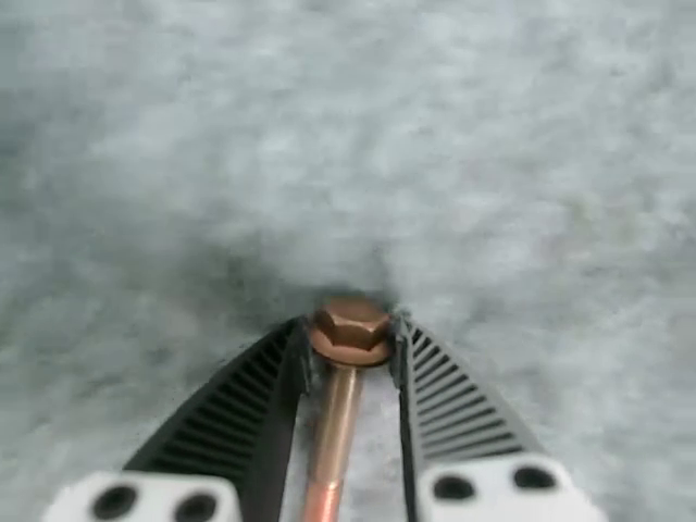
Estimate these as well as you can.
Does the photo show a scale? Write 1 for yes and 0 for no.
0
